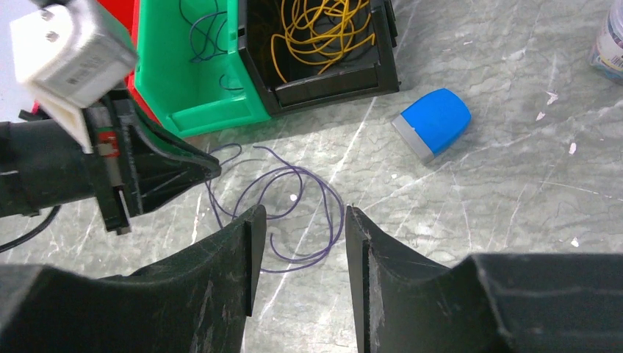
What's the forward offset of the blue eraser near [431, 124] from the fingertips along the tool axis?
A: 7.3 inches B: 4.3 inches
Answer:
B
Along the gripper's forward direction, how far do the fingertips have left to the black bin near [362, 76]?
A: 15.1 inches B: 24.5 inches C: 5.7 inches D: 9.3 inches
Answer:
C
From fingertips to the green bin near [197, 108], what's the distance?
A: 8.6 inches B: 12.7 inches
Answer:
A
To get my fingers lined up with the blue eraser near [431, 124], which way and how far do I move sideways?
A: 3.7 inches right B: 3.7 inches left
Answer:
A
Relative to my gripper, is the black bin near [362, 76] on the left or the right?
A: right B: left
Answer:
A
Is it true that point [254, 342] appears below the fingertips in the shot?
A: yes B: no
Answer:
A
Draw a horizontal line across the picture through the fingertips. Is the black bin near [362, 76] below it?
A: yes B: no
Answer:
B
